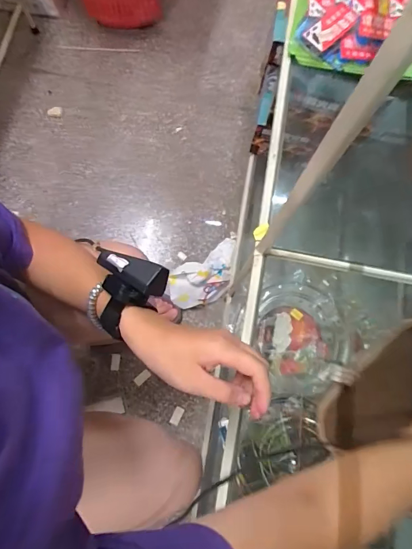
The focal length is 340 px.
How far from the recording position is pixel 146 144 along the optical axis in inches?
38.35

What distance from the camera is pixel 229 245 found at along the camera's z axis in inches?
34.04

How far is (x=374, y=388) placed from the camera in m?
0.40

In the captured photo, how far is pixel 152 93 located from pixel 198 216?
0.42 metres

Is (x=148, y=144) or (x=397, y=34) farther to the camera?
(x=148, y=144)

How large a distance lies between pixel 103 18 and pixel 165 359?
1.17 m

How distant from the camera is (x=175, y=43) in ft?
3.43

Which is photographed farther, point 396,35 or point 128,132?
point 128,132

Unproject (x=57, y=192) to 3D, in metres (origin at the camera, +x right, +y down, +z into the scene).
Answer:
(-0.410, -0.227, 0.938)

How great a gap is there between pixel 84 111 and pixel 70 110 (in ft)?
0.13

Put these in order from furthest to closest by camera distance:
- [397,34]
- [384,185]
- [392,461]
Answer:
1. [384,185]
2. [392,461]
3. [397,34]

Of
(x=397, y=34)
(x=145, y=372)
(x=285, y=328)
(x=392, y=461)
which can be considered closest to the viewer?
(x=397, y=34)

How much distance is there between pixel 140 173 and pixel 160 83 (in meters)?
0.31

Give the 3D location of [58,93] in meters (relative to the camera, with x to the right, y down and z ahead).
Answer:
(-0.443, -0.543, 1.017)

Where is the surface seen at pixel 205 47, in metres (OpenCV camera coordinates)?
(-0.003, -0.697, 1.040)

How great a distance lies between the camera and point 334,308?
2.338ft

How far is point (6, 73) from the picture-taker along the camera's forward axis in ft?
3.27

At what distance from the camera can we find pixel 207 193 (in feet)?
3.08

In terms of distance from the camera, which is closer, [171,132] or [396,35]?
[396,35]

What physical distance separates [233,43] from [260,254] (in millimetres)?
923

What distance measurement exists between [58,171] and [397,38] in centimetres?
97.5

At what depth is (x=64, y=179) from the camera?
950 mm

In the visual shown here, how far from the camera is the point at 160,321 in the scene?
0.33 meters
